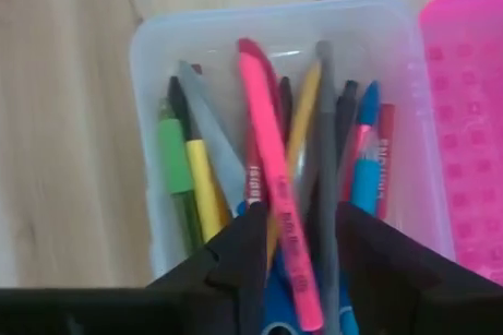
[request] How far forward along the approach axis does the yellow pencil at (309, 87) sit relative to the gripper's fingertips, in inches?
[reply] 3.3 in
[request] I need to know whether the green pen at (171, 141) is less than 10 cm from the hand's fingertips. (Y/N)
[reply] Y
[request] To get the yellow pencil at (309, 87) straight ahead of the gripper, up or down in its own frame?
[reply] up
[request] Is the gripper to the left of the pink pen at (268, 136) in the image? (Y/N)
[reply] N
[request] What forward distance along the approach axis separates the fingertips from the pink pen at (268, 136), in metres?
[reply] 0.064 m
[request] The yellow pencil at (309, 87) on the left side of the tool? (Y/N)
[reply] N
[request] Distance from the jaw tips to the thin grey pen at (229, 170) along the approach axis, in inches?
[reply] 2.5 in
